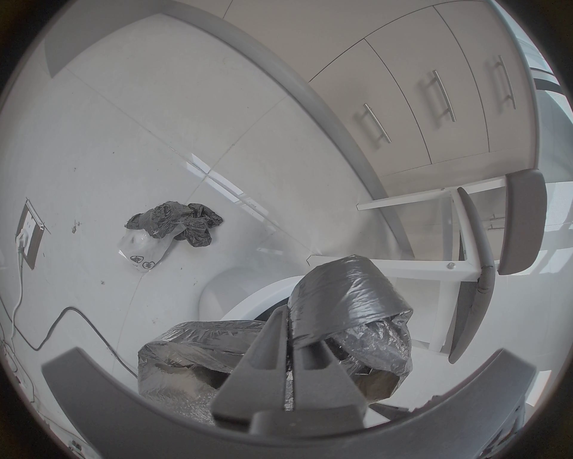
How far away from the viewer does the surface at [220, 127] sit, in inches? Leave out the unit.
13.1
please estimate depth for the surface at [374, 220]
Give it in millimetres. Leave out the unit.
753
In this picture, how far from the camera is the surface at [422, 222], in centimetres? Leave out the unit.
63.6
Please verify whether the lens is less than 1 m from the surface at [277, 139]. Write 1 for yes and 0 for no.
1
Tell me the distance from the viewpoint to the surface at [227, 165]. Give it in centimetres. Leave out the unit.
34.5
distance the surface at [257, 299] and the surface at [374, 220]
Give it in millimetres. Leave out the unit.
807
